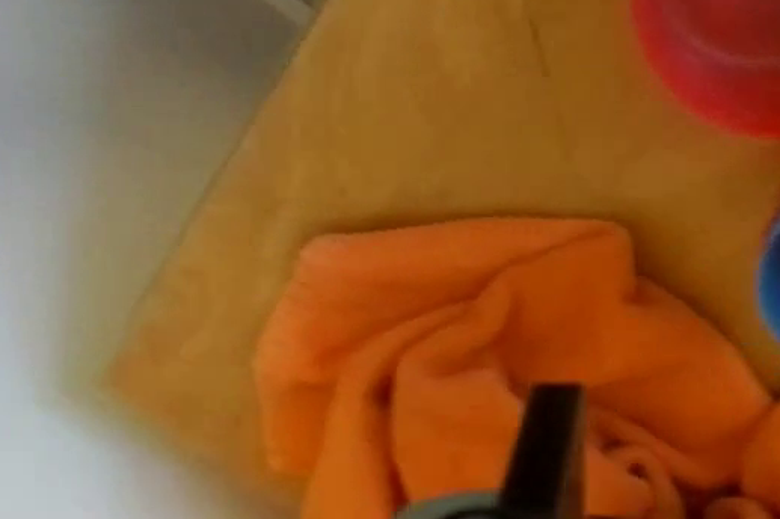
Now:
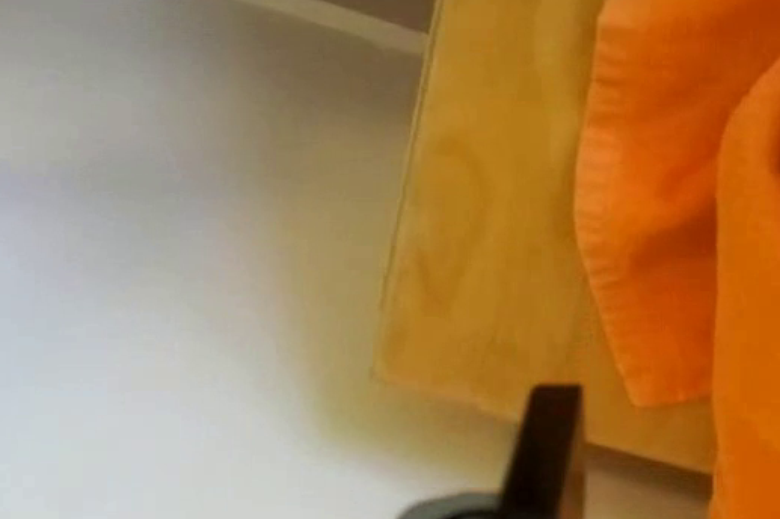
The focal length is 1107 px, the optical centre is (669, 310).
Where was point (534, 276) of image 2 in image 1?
[226, 368]
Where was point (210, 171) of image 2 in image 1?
[56, 107]
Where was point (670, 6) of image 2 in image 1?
[349, 263]
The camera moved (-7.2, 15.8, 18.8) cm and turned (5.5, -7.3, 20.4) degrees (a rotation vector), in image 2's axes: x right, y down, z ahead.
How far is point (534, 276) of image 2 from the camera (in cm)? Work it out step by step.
Same point in image 1: (226, 368)
Lens distortion: small
Corrected for the turn = (226, 368) rotated by (-5.5, 7.3, -20.4) degrees = (439, 592)
Shift in y = 592 - 276 = 316 px
Pixels from centre = 592 - 310 = 282 px
Depth = (focal length * move down - pixels from centre * move ahead) / shift = (1107 * 15.8 - 282 * 18.8) / 316 = (17490.6 - 5301.6) / 316 = 12189 / 316 = 38.6 cm
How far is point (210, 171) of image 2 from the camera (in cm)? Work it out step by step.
Same point in image 1: (56, 107)
Lens distortion: small
Corrected for the turn = (56, 107) rotated by (-5.5, 7.3, -20.4) degrees = (217, 409)
Shift in y = 409 - 171 = 238 px
Pixels from centre = 409 - 310 = 99 px
Depth = (focal length * move down - pixels from centre * move ahead) / shift = (1107 * 15.8 - 99 * 18.8) / 238 = (17490.6 - 1861.2) / 238 = 15629.4 / 238 = 65.7 cm
